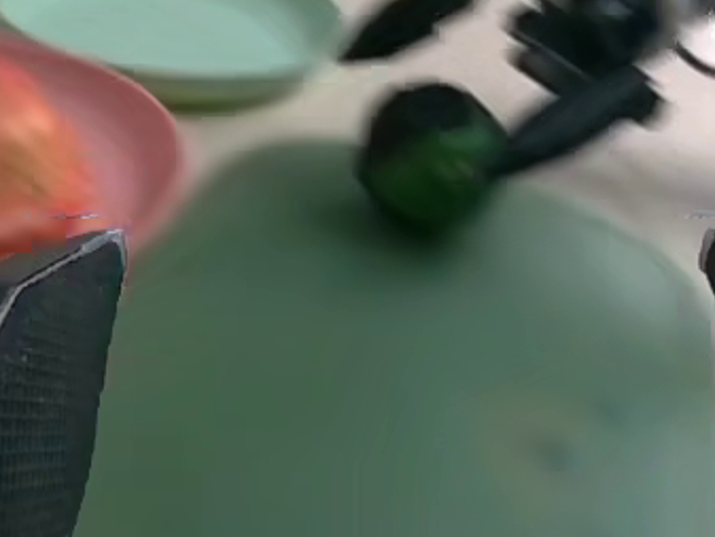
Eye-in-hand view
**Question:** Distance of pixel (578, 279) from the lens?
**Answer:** The camera is 33.4 centimetres from pixel (578, 279).

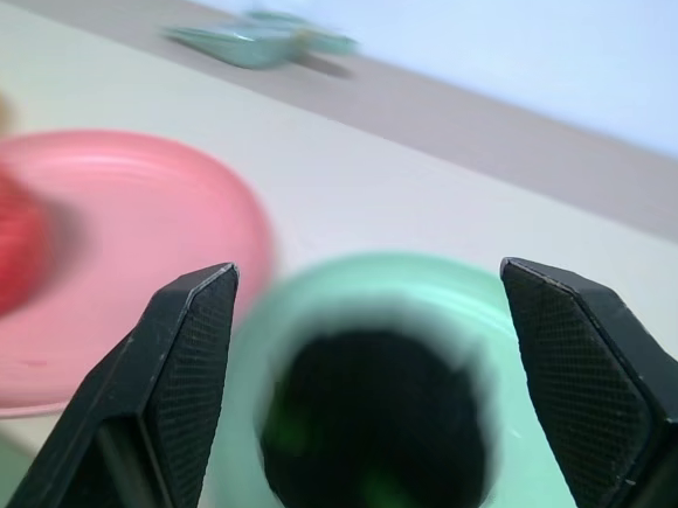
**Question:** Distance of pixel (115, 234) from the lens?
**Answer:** The camera is 25.4 centimetres from pixel (115, 234).

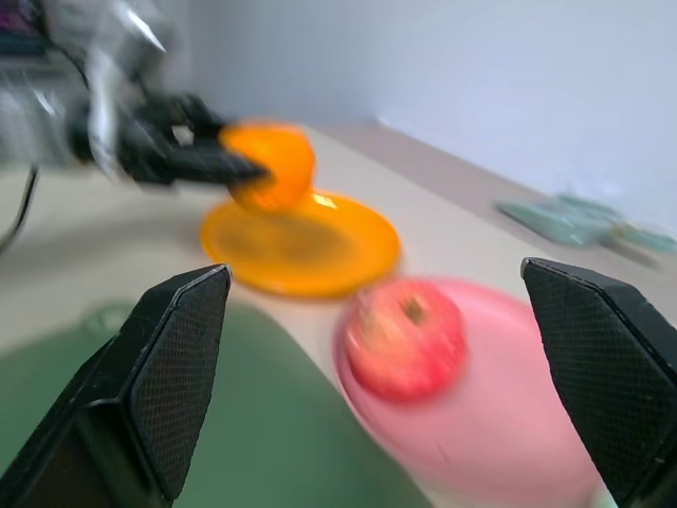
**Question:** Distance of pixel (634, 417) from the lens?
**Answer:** The camera is 6.4 centimetres from pixel (634, 417).

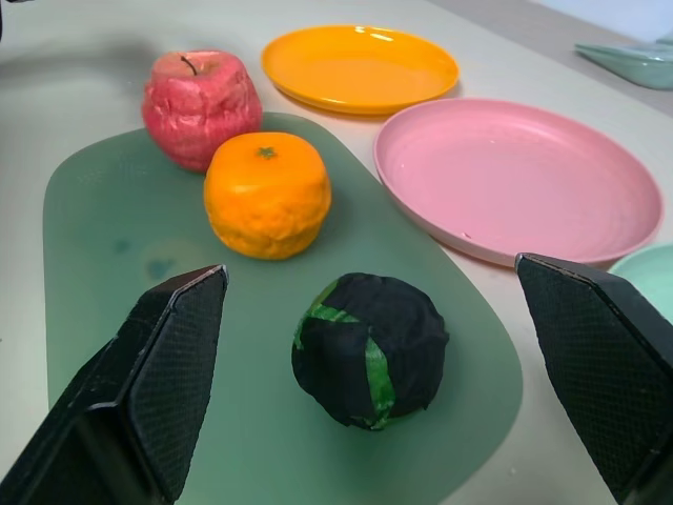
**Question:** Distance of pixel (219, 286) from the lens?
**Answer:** The camera is 9.4 centimetres from pixel (219, 286).

